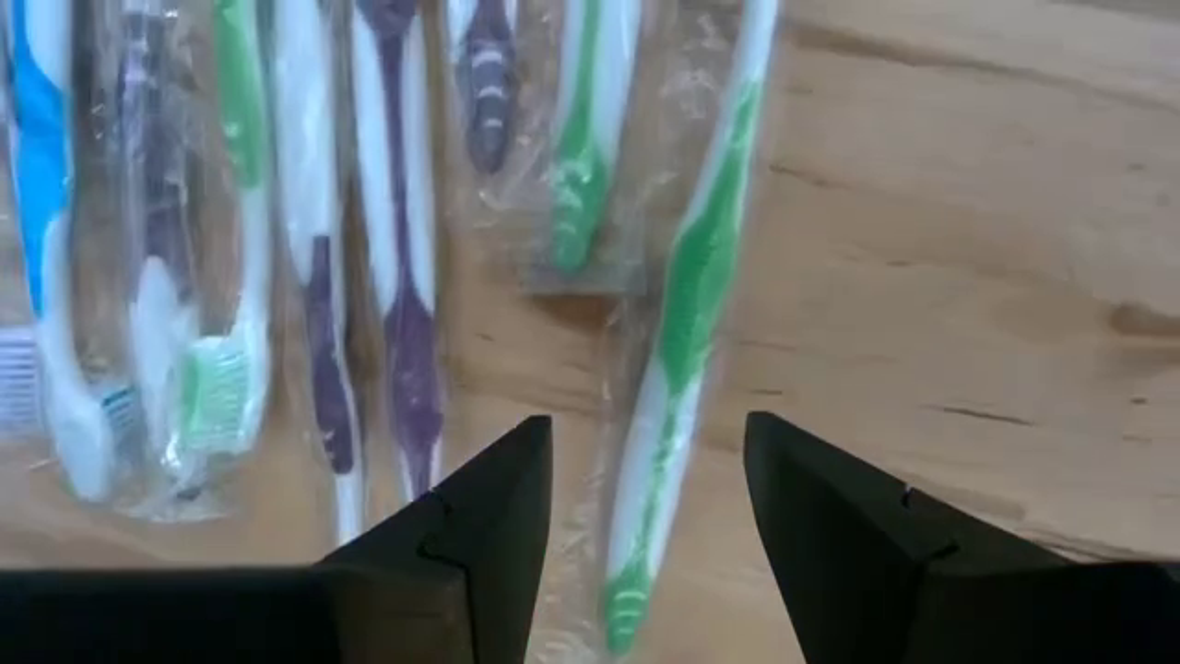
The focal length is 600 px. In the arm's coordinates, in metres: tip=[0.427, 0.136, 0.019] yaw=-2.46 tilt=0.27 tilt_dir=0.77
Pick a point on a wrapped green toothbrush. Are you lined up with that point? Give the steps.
Wrapped green toothbrush: pixel (673, 351)
Where the gripper would land: (675, 392)
Gap right in the image ≈ 0.000 m
Gap up in the image ≈ 0.009 m
Image right, in the arm's axes = (cos(yaw), sin(yaw)) = (cos(-2.46), sin(-2.46)) = (-0.777, -0.630)
Image up, in the arm's axes = (-sin(yaw), cos(yaw)) = (0.630, -0.777)
Move = gap right × image right + gap up × image up = 0.000 × (-0.777, -0.630) + 0.009 × (0.630, -0.777) = (0.006, -0.007) m
New position = tip + move = (0.427, 0.136) + (0.006, -0.007) = (0.433, 0.129) m
Length of the move = √(0.006² + (-0.007)²) = 0.009 m
Lined up (within 0.02 m)? 0.009 < 0.02, so yes
